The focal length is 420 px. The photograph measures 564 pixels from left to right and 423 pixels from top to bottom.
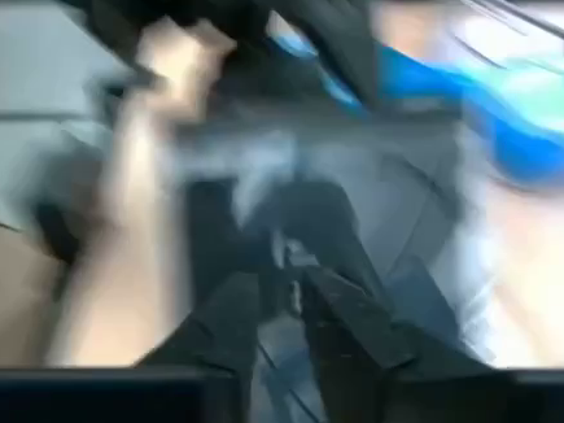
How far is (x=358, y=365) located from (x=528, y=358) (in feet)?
0.625

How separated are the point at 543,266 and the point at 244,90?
0.674 feet

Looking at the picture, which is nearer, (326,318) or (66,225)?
(326,318)

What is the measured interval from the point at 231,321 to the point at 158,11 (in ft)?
0.545

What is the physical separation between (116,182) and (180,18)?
0.433 ft

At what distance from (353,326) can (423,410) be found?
2.3 cm

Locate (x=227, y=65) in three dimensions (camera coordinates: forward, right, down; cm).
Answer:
(21.7, -2.9, -7.6)

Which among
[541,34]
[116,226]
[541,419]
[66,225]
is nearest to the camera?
[541,419]

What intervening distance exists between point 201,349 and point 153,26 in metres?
0.174

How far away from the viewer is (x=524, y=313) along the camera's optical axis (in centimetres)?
23.9

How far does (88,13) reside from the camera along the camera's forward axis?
0.585 feet

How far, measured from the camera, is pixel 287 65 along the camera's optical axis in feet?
0.725

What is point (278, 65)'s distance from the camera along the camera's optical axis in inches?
8.64

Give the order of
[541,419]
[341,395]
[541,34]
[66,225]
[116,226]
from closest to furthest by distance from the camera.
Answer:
[541,419]
[341,395]
[66,225]
[116,226]
[541,34]

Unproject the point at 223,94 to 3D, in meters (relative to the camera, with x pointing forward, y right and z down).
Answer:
(0.213, -0.030, -0.060)

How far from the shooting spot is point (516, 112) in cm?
32.0

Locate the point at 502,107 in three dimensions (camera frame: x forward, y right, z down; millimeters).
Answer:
(328, 163, -78)

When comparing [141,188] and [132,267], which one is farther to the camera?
[141,188]

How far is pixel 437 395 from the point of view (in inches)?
1.92

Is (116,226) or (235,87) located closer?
(235,87)

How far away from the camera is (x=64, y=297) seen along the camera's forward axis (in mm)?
216

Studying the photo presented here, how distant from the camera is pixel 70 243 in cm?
21.4

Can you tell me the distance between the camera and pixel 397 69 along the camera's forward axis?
0.392m
